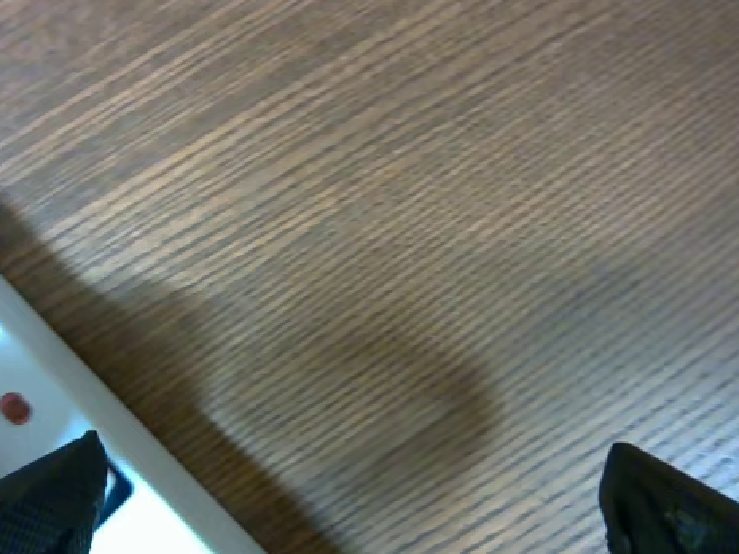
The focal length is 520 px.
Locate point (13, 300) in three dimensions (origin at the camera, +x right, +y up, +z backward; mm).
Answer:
(-90, -6, -127)

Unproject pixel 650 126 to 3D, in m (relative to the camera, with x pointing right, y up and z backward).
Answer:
(0.070, 0.038, -0.130)

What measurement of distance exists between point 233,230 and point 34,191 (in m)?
0.056

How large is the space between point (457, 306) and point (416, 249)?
0.017m

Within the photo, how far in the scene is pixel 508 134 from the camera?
0.131 m

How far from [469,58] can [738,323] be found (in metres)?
0.092

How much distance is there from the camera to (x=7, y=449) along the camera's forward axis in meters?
0.106

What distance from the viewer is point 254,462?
0.413ft

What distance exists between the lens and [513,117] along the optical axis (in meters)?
0.132

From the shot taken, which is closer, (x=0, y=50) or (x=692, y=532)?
(x=692, y=532)

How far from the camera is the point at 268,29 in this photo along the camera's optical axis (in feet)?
0.446

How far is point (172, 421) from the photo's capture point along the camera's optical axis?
0.419ft

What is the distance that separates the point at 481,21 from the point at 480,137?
0.102ft

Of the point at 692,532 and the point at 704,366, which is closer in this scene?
the point at 692,532

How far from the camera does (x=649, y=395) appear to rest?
0.124m

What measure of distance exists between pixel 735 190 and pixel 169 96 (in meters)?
0.145

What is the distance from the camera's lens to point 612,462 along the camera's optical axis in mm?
93

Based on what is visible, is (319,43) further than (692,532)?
Yes

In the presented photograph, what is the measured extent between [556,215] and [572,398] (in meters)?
0.045

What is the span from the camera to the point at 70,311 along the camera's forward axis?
131 mm

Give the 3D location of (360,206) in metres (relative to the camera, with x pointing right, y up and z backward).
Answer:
(-0.002, 0.018, -0.131)
